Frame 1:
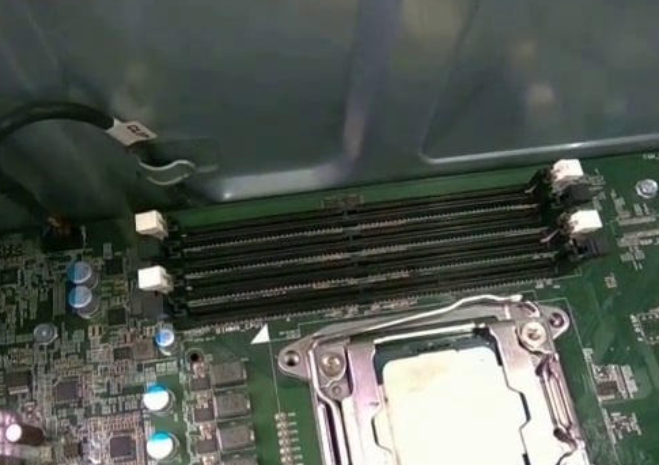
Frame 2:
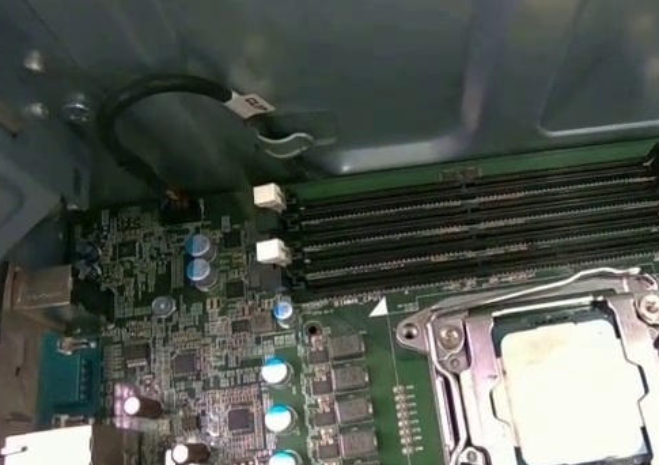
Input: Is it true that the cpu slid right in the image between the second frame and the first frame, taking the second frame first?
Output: no
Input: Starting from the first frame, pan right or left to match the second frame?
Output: left
